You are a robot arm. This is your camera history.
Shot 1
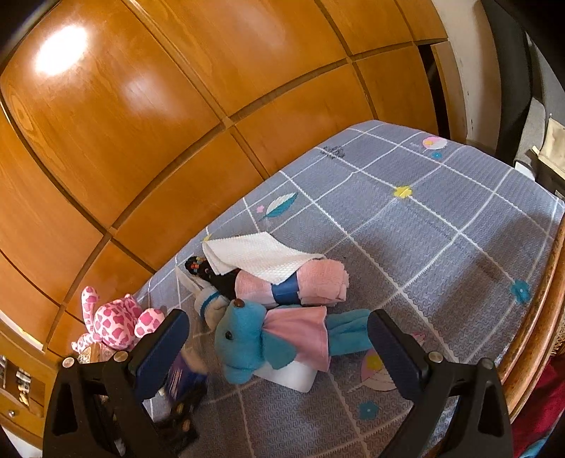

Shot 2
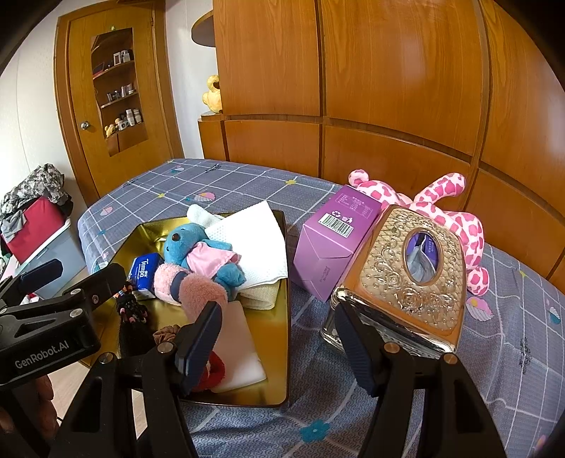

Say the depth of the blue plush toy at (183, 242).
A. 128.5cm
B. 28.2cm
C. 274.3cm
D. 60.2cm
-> B.
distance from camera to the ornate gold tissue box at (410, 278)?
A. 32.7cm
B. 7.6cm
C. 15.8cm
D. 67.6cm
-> C.
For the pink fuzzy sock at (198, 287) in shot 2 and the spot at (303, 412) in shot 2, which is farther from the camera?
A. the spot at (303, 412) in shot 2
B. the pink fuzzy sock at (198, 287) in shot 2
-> B.
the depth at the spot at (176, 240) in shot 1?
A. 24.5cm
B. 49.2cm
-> B.
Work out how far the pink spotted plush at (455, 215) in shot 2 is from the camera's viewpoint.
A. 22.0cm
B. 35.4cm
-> A.
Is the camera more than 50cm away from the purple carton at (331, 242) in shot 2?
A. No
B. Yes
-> A.
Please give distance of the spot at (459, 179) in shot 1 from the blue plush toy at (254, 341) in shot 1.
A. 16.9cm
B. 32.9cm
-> B.
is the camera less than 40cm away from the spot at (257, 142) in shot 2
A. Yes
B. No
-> B.
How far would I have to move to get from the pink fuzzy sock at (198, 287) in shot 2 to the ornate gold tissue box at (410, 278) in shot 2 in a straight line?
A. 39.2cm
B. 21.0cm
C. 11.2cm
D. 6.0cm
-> B.
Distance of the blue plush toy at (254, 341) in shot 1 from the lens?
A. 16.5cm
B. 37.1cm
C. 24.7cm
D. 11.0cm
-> A.
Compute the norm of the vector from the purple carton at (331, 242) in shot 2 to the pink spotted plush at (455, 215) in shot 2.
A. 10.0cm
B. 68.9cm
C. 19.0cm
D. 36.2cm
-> C.
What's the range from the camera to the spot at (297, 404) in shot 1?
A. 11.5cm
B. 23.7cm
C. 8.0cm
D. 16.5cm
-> D.
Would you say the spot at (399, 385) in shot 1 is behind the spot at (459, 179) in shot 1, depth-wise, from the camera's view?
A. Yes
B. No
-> B.
